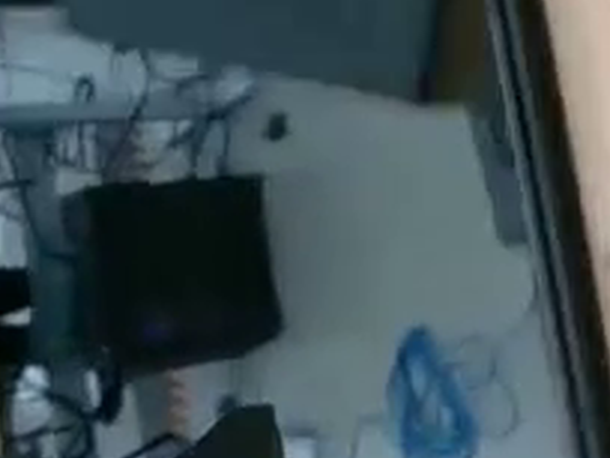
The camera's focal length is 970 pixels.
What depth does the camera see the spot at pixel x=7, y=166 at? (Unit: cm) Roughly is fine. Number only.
262
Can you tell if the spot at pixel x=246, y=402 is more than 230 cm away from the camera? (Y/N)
Y
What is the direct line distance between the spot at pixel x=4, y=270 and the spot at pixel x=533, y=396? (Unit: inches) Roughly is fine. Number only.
58
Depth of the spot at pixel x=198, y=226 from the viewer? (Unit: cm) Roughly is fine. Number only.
263
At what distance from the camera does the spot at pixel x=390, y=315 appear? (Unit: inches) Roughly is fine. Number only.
87
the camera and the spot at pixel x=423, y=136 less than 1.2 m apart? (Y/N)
N
